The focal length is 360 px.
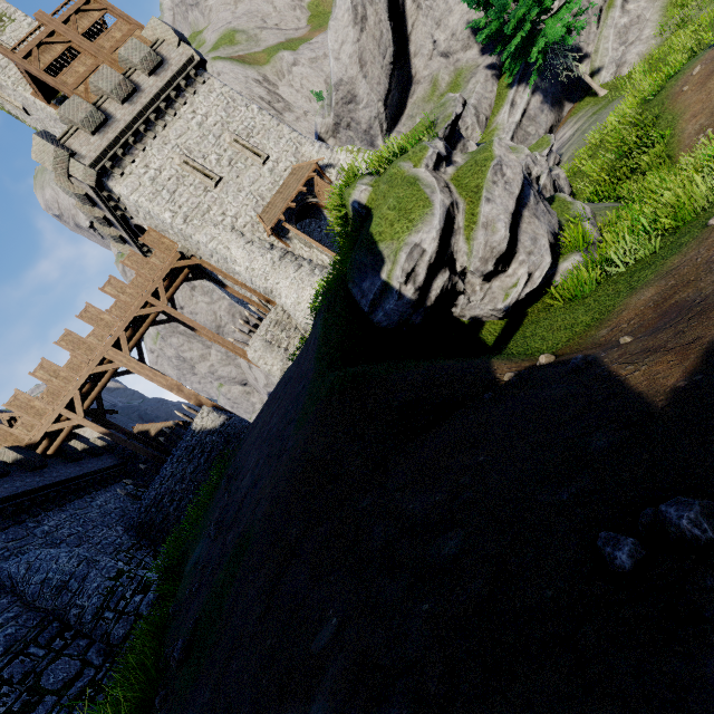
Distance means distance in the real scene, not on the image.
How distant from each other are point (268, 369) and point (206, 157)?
1336 centimetres

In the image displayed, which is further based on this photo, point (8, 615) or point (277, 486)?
point (8, 615)

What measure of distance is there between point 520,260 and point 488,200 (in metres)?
1.54

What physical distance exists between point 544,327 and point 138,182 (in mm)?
22807

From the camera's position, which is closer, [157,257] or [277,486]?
[277,486]

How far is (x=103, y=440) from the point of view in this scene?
1117 inches

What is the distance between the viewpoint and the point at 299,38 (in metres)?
47.5

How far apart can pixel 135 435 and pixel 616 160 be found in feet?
98.9

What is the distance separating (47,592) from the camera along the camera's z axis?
1171cm

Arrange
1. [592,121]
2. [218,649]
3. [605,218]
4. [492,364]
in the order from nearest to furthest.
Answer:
1. [218,649]
2. [492,364]
3. [605,218]
4. [592,121]

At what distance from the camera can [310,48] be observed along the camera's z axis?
145 feet

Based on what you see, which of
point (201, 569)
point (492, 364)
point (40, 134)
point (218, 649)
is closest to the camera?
point (218, 649)

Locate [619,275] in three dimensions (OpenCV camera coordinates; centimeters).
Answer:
(579, -181, 786)

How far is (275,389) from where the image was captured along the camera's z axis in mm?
17781

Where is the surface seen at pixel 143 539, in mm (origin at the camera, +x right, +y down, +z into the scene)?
(-11454, 9780, 19141)

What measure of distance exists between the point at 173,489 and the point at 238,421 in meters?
5.03

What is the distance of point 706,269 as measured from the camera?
546cm

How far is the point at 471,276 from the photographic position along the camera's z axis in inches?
337

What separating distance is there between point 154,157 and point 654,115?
24.7 meters

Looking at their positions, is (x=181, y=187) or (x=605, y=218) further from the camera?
(x=181, y=187)

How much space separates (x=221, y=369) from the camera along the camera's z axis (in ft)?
200

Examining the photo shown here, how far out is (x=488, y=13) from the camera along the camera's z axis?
2073cm

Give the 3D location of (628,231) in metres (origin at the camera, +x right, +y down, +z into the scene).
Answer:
(6.62, -3.06, 8.70)
